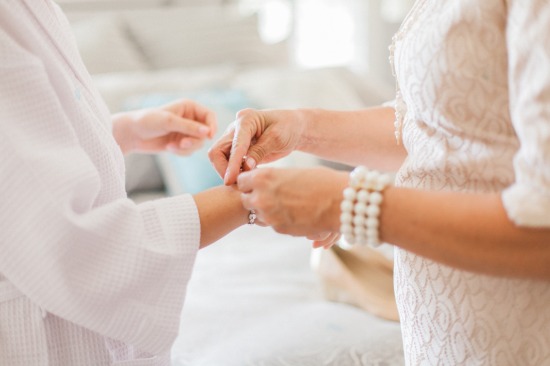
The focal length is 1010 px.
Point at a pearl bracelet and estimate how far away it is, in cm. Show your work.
Position in the image: (362, 206)
Edges: (356, 243), (368, 169)
Apparent size = sqrt((368 - 356)**2 + (243 - 169)**2) = 75 px
True size ~ 6.8 cm
Depth = focal length * true size / apparent size = 1010 * 6.8 / 75 = 91.6 cm
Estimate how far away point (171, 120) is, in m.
1.213
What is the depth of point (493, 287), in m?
0.949
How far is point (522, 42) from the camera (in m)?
0.872
